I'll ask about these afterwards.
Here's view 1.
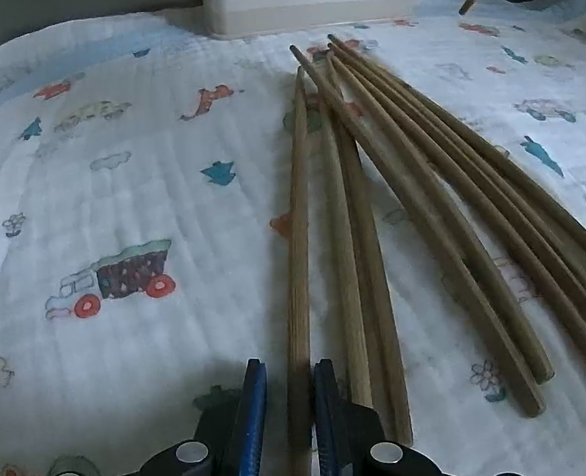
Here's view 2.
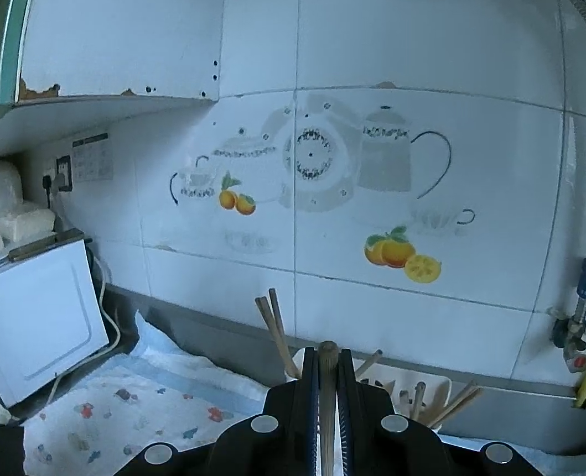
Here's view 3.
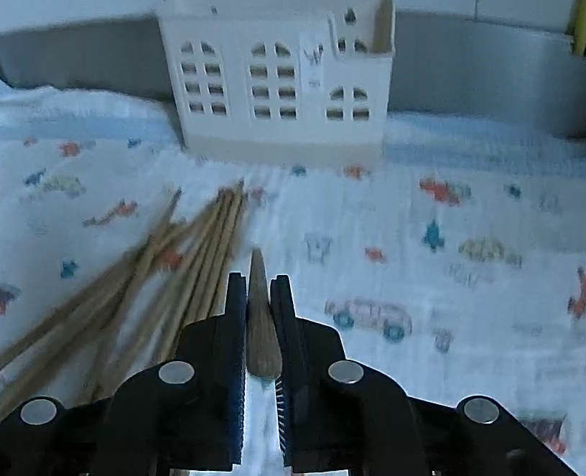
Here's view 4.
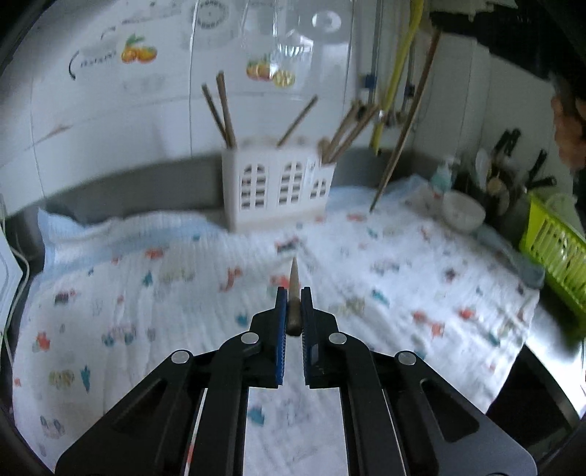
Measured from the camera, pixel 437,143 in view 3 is 41.3 centimeters away.
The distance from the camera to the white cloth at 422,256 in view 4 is 35.2 centimeters.
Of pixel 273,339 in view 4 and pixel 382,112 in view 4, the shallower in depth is pixel 273,339 in view 4.
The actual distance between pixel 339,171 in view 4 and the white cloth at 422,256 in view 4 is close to 27.3 centimeters.
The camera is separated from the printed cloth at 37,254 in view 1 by 15.7 centimeters.
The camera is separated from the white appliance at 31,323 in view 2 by 48.2 centimeters.
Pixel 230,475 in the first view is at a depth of 6.9 centimeters.
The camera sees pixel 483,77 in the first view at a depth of 25.5 centimeters.
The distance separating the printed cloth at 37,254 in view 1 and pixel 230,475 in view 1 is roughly 14.0 centimeters.
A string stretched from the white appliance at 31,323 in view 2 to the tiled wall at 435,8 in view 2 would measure 79.0 centimeters.
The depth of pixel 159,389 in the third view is 7.6 centimeters.
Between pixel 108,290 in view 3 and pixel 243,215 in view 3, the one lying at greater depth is pixel 243,215 in view 3.
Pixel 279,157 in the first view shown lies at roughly 19.2 centimeters from the camera.
